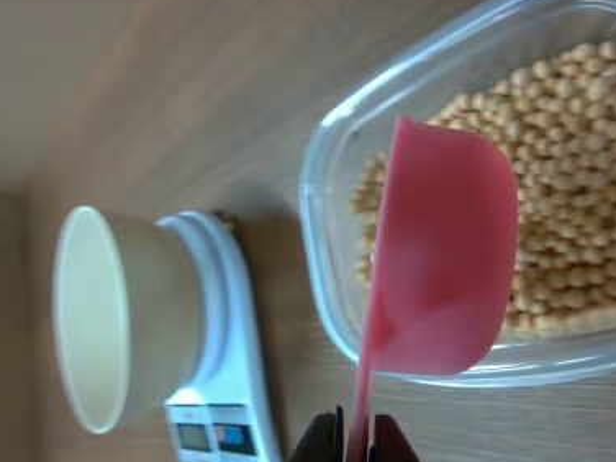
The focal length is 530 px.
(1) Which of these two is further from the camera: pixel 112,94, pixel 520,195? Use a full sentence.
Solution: Measured from the camera, the farther of pixel 112,94 and pixel 520,195 is pixel 112,94.
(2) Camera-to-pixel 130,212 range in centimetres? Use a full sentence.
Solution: By my estimate, pixel 130,212 is 62.7 centimeters from the camera.
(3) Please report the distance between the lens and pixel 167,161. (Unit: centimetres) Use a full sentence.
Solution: Looking through the camera, pixel 167,161 is about 54.1 centimeters away.
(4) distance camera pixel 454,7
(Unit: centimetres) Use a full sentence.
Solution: The distance between the lens and pixel 454,7 is 26.3 centimeters.
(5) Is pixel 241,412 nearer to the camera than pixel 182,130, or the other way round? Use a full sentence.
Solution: Comparing pixel 182,130 and pixel 241,412, the smaller distance from the camera belongs to pixel 241,412.
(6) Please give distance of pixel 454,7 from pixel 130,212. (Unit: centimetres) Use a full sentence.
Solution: As the crow flies, pixel 454,7 to pixel 130,212 is 46.5 centimeters.
